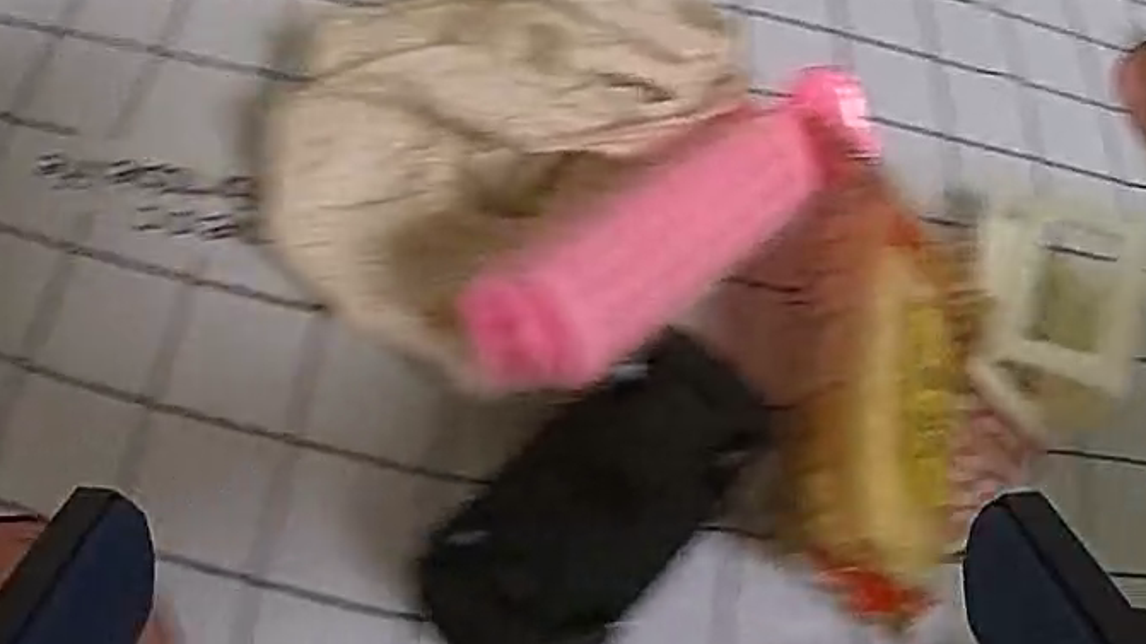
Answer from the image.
the on-screen vertical direction for getting the cream cloth at column 491, row 94 to the cream clip is down
The cream cloth at column 491, row 94 lies, in relation to the cream clip, on the left side of it in the image.
Carrying the cream clip to the pink ribbed roller means a horizontal move to the left in the frame.
Which way the black case at column 593, row 542 moves to reach the cream clip, left or right in the image: right.
Vertical direction of the cream clip from the black case at column 593, row 542 in the frame: up
